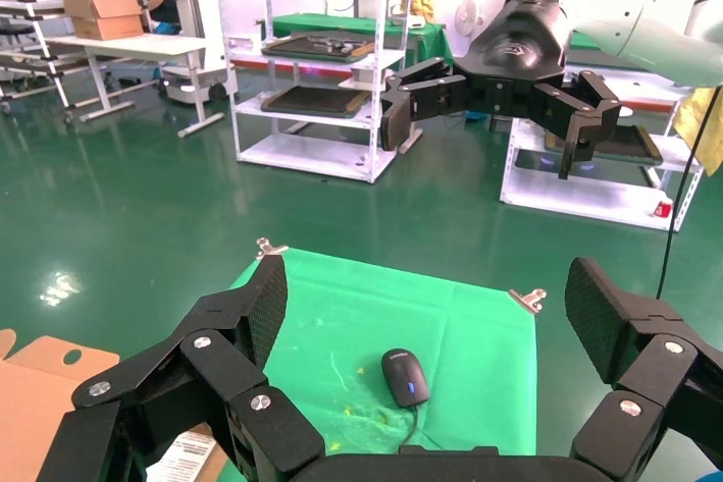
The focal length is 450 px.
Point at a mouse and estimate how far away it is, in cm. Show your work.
Position in the image: (406, 376)
Edge pixels: (393, 350), (417, 406)
Size in the image = sqrt((417 - 393)**2 + (406 - 350)**2) = 61 px
True size ~ 9.3 cm
Depth = focal length * true size / size in the image = 450 * 9.3 / 61 = 68.6 cm
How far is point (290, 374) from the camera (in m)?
0.691
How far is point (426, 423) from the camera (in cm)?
63.2
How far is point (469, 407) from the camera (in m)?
0.658
